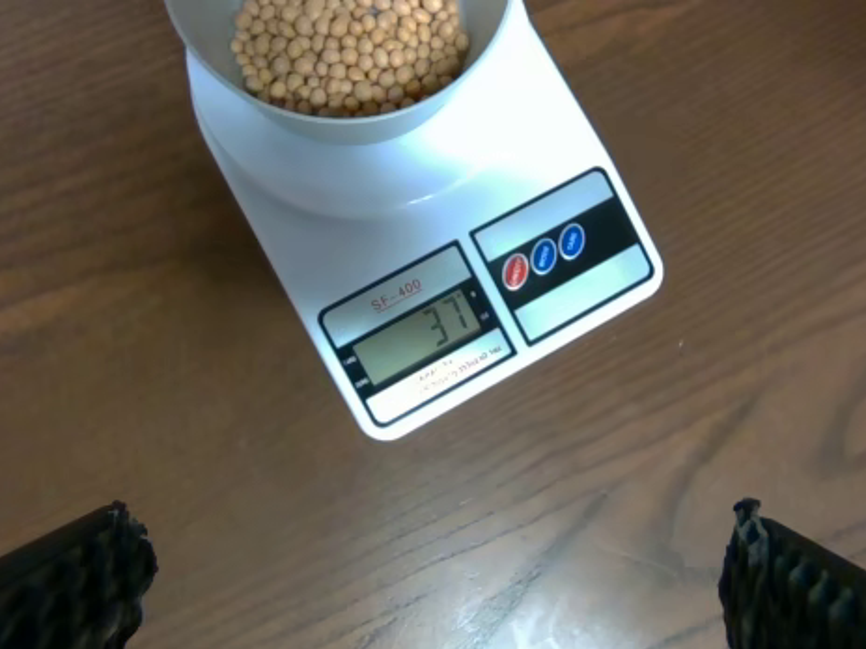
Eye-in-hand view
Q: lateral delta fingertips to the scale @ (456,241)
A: 0.6 cm right
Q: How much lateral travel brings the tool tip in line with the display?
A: 0.1 cm right
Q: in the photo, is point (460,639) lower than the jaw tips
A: yes
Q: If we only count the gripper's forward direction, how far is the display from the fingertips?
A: approximately 16.3 cm
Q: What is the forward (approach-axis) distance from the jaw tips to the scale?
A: approximately 18.0 cm
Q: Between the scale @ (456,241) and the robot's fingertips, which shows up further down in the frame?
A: the robot's fingertips
